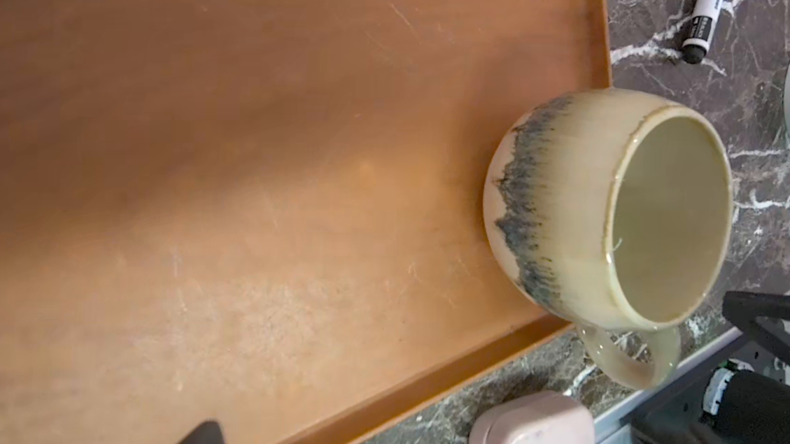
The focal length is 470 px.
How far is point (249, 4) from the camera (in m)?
0.183
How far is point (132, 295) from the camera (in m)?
0.170
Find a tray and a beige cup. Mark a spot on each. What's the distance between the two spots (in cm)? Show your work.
Tray: pixel (162, 89), depth ≈ 17.0 cm
Beige cup: pixel (605, 197), depth ≈ 16.7 cm
Difference across the image ≈ 16.3 cm
Depth difference = 17.0 − 16.7 = 0.3 cm
Straight-line distance = √(difference across the image² + depth difference²) = √(16.3² + 0.3²) = 16.3 cm
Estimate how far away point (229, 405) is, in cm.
19.0
